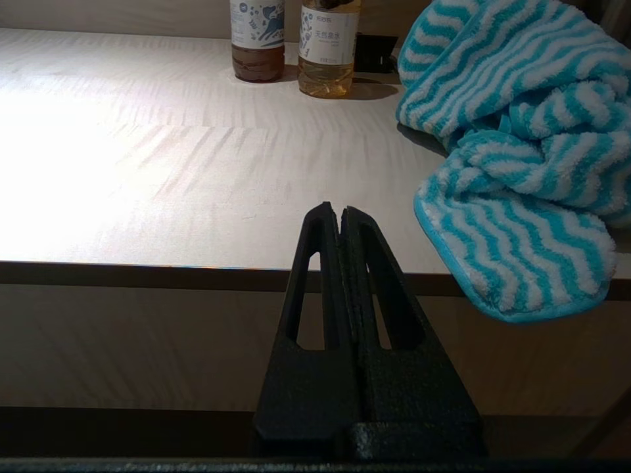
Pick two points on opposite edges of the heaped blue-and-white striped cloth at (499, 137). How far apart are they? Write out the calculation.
Real size ≈ 23.0 cm
Edges: (399, 66), (623, 227)
Size in pixels = √((623 - 399)² + (227 - 66)²) = 276 px
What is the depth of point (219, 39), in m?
0.661
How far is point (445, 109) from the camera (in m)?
0.372
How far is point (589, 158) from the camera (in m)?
0.273
